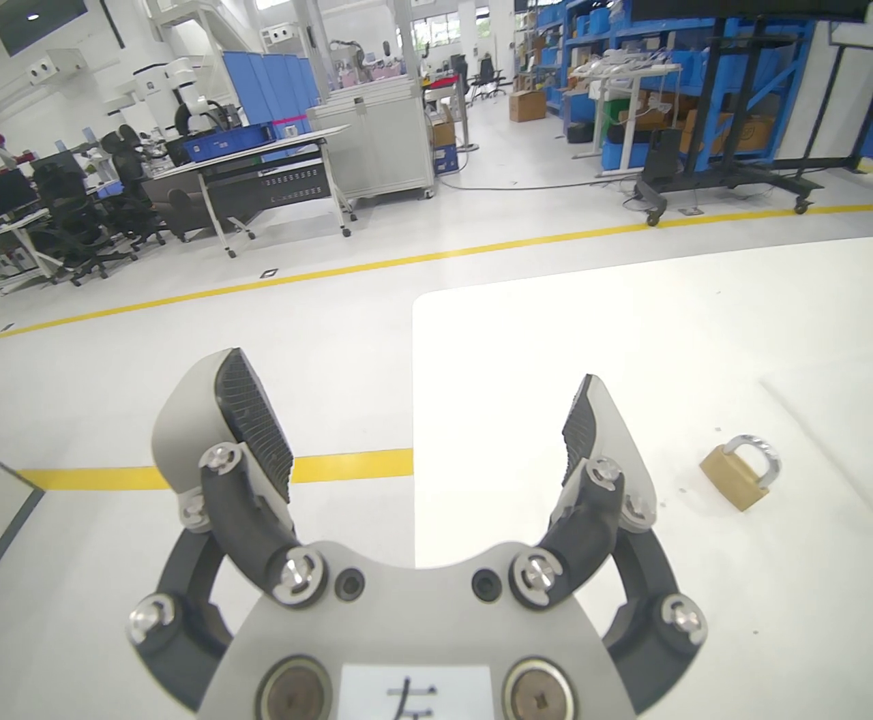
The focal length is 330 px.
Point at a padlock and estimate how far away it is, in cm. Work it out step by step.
Position in the image: (738, 471)
Endpoints: (722, 444), (768, 493)
Apparent size = √((768 - 722)² + (493 - 444)²) = 67 px
Physical size ≈ 4.4 cm
Depth = focal length × physical size / apparent size = 330 × 4.4 / 67 = 21.7 cm
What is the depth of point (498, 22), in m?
5.53
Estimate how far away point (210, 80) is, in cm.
337.2
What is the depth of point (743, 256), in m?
0.46
